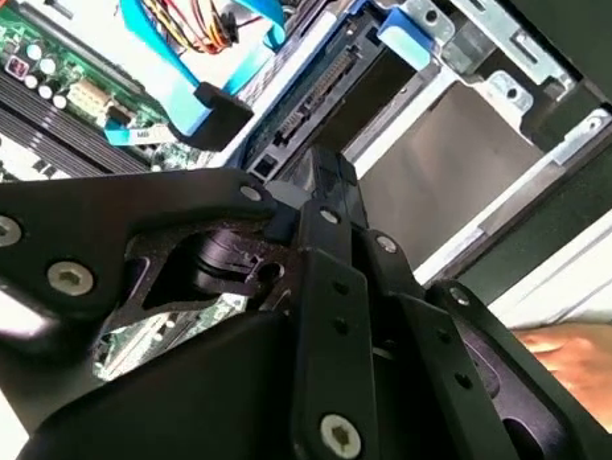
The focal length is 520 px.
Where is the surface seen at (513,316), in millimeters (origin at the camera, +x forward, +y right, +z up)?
(420, 165, -69)

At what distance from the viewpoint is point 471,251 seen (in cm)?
17.9

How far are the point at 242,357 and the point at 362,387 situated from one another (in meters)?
0.02

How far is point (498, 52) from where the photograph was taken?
0.527ft

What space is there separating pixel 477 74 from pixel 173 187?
0.11 metres

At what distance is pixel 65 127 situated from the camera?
1.008 feet

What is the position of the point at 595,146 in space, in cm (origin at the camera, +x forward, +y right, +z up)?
(16.0, 8.8, 2.6)

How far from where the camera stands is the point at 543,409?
100 millimetres

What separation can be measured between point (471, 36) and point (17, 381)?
0.15 meters

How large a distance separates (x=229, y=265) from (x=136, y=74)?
231mm

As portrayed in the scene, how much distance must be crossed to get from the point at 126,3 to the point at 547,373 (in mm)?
128

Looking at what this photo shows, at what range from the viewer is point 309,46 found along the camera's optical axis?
0.541 ft

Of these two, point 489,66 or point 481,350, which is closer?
point 481,350

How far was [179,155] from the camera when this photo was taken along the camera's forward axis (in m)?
0.32

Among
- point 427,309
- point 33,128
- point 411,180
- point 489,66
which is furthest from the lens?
point 33,128

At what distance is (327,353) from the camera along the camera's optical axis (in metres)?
0.08

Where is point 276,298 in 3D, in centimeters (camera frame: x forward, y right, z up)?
(10.0, -0.6, -1.3)

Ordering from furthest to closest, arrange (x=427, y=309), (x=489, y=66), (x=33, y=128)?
(x=33, y=128) → (x=489, y=66) → (x=427, y=309)

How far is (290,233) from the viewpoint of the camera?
0.393ft

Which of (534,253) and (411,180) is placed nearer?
(534,253)

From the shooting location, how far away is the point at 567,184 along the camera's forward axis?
0.535ft

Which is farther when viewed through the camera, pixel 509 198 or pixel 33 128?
pixel 33 128

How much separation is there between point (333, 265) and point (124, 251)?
0.04 metres
